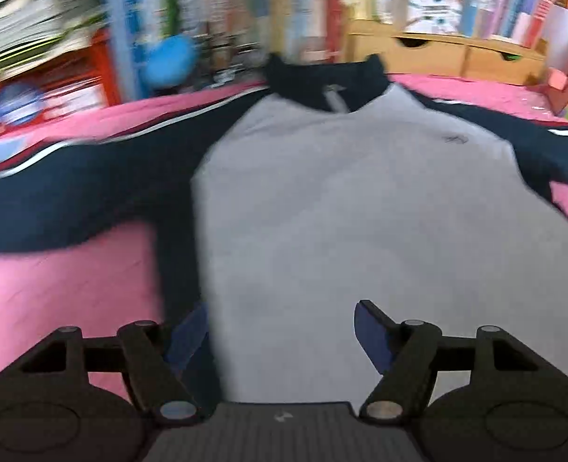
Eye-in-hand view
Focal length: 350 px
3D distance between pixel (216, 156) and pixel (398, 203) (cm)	20.0
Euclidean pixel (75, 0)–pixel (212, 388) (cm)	44.3
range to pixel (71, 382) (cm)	6.1
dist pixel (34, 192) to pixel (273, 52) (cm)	38.1
